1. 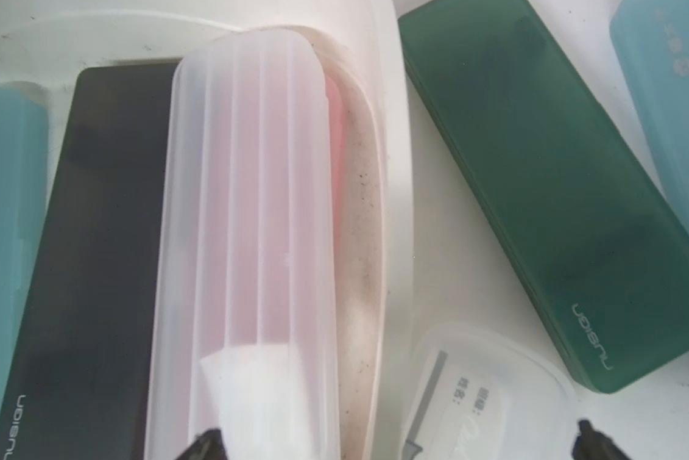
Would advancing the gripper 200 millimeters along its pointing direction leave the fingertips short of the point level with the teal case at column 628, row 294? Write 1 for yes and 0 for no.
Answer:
0
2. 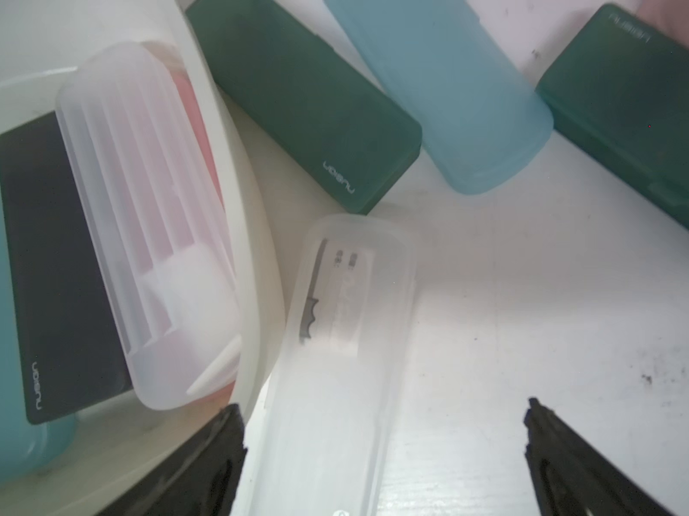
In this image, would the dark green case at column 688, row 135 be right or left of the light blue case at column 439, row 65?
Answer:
right
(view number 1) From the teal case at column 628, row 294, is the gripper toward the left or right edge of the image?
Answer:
left
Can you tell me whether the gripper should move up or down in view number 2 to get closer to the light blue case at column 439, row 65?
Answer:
up
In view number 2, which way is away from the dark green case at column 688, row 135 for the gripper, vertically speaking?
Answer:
down
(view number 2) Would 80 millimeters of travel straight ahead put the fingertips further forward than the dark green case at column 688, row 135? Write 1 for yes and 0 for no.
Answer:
0
